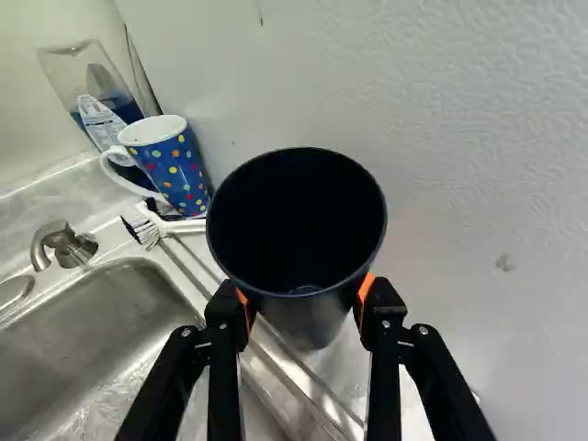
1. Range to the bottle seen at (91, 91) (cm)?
Roughly 28.8 cm
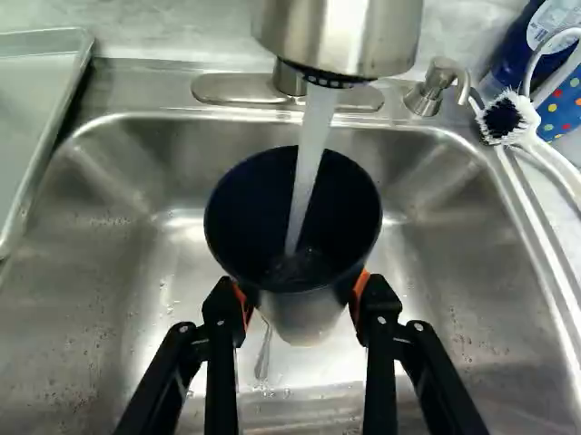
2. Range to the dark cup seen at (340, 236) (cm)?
Roughly 15.5 cm
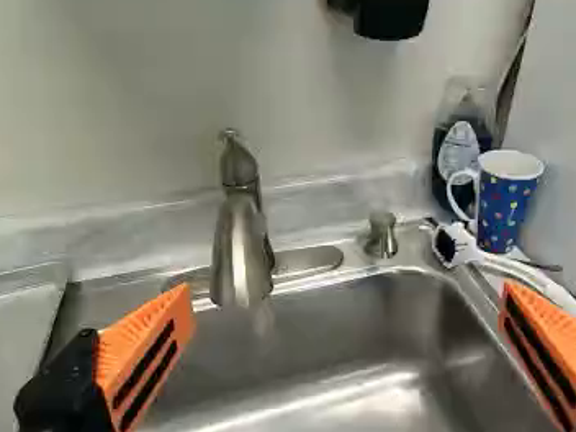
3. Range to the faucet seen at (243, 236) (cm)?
Roughly 34.0 cm
